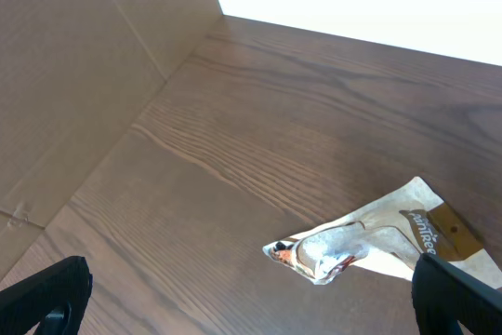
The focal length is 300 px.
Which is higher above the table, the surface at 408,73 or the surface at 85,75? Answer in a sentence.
The one that's higher is the surface at 85,75.
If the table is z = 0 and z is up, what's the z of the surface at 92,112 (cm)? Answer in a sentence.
Relative to the table, the height of the surface at 92,112 is 8.3 centimeters.
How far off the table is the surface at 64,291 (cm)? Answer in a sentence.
The surface at 64,291 is 34.0 centimeters above the table.
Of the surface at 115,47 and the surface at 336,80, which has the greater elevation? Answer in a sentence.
The one that's higher is the surface at 115,47.
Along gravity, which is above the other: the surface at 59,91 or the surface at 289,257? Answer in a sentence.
Of the surface at 59,91 and the surface at 289,257, the surface at 59,91 is higher.
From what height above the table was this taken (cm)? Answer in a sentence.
The lens's height over the table is 41.4 centimeters.
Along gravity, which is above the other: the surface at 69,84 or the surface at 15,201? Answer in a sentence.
The one that's higher is the surface at 69,84.
